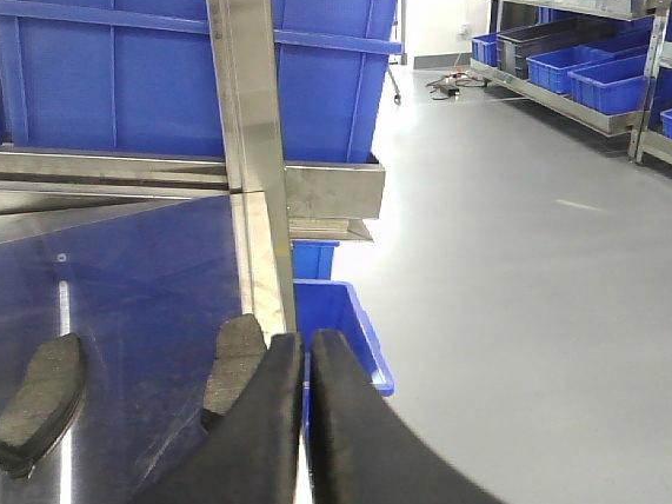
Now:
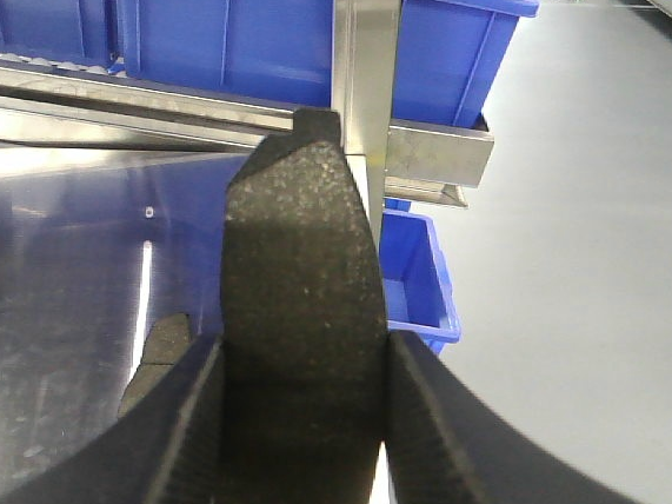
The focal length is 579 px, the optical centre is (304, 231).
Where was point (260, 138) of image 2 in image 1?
[158, 189]
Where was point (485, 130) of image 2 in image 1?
[376, 163]
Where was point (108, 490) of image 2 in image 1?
on the gripper
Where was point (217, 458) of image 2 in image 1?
on the gripper
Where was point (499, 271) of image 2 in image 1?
[429, 338]
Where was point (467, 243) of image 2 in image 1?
[394, 316]
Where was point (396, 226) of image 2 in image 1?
[320, 295]
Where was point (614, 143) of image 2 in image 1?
[512, 211]
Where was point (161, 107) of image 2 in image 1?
[52, 172]
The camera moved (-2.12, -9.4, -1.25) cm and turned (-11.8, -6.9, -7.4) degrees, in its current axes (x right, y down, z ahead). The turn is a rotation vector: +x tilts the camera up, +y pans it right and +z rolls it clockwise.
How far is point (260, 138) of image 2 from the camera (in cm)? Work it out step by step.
Match in image 1: (158, 189)
Lens distortion: small
Without the rotation = (158, 189) rotated by (11.8, 6.9, 7.4) degrees = (241, 53)
Disparity in y = 53 − 138 = -85 px
Pixels from centre = 53 − 231 = -178 px
Depth = (focal length × move down − pixels from centre × move ahead) / disparity = (579 × (-9.4) − (-178) × (-1.25)) / (-85) = (-5442.6 − 222.5) / (-85) = -5665.1 / (-85) = 66.6 cm
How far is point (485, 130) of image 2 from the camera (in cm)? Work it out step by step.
Match in image 1: (376, 163)
Lens distortion: small
Without the rotation = (376, 163) rotated by (11.8, 6.9, 7.4) degrees = (470, 50)
Disparity in y = 50 − 130 = -80 px
Pixels from centre = 50 − 231 = -181 px
Depth = (focal length × move down − pixels from centre × move ahead) / disparity = (579 × (-9.4) − (-181) × (-1.25)) / (-80) = (-5442.6 − 226.25) / (-80) = -5668.85 / (-80) = 70.9 cm
